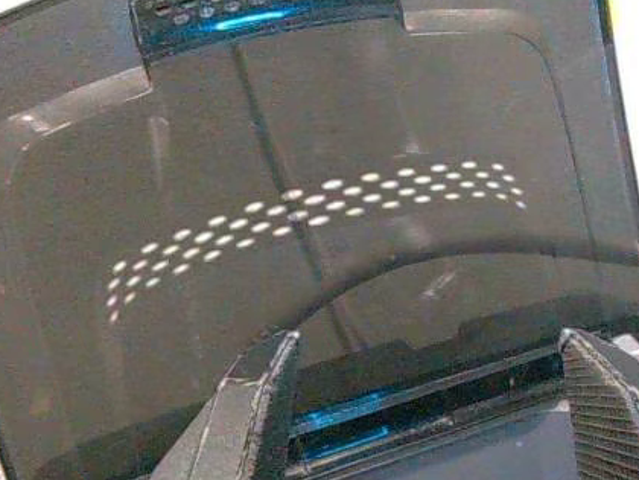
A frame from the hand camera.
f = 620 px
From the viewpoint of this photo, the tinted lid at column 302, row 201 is 37.7 centimetres away.
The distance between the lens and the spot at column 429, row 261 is 39.5 centimetres.
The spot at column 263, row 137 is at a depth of 36.9 centimetres.
